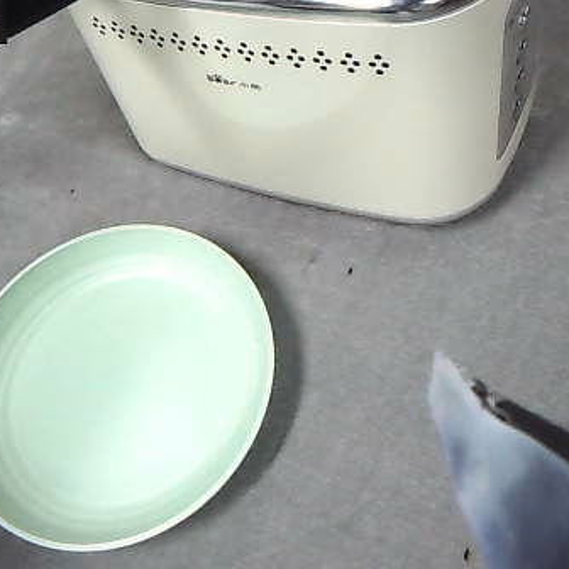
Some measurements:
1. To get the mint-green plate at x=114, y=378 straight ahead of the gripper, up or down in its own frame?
Down
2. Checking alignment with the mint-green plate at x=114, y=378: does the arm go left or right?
Left
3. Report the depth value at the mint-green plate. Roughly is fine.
Roughly 0.46 m
